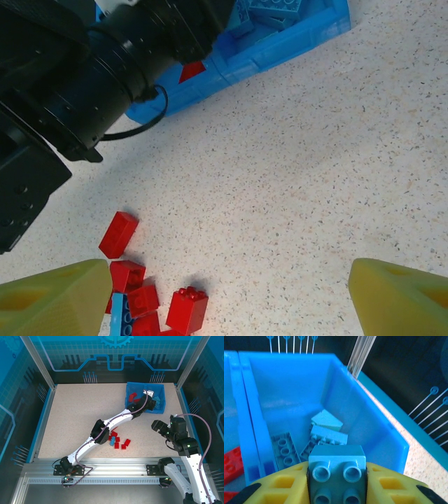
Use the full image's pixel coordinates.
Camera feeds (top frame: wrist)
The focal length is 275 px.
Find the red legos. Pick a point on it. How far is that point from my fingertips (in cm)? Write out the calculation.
Where the fingertips would meet: pixel (229, 272), depth: about 9.3 cm
Red legos: pixel (140, 287), depth: about 38.4 cm
Forward = object depth - fingertip depth = 38.4 - 9.3 = 29.1 cm
Right of the fingertips: about -12.1 cm
Down from the fingertips: about 13.0 cm
Total distance = sqrt(forward^2 + right^2 + down^2) = sqrt(29.1^2 + (-12.1)^2 + 13.0^2) = 34.1 cm
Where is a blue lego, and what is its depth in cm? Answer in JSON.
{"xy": [119, 316], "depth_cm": 35.3}
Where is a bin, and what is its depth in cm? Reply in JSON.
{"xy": [294, 38], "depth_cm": 29.6}
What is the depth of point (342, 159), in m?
0.297
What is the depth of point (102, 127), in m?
0.188
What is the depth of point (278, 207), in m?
0.319
